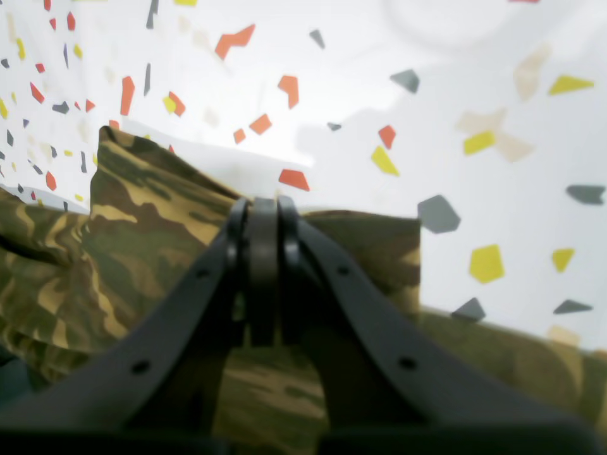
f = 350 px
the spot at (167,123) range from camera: 160 mm
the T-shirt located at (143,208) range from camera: 157 mm
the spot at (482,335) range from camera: 122 mm
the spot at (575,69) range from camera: 98 mm
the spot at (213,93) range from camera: 146 mm
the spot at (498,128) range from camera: 108 mm
